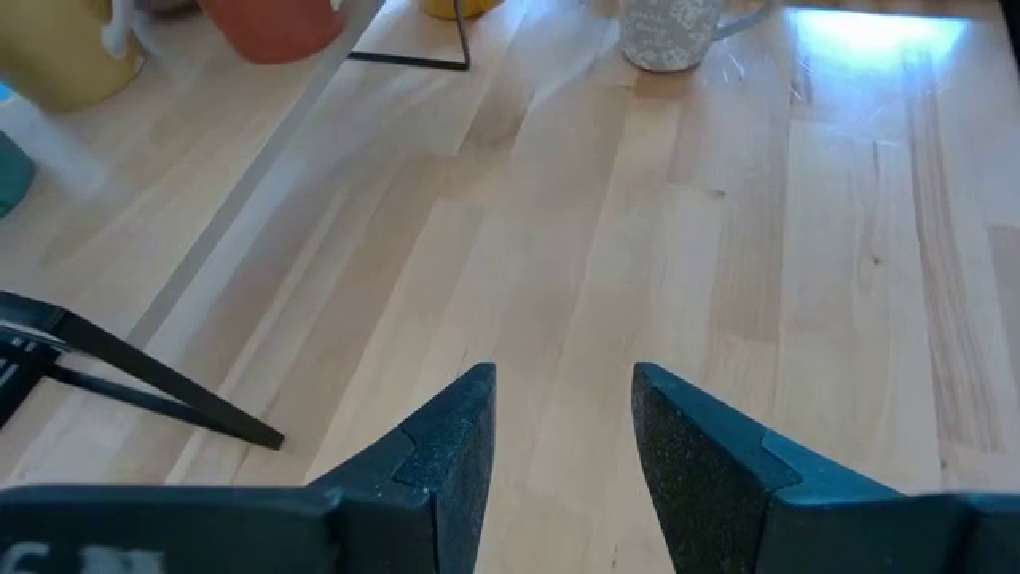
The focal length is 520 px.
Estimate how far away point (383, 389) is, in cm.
36.9
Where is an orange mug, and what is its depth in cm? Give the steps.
Location: (278, 31)
Edges: (223, 31), (340, 31)
Size in pixels = 340 - 223 = 117 px
True size: about 6.9 cm
Distance from the camera = focal length * true size / size in pixels = 520 * 6.9 / 117 = 30.7 cm
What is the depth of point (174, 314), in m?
0.418
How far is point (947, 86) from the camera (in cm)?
47.0
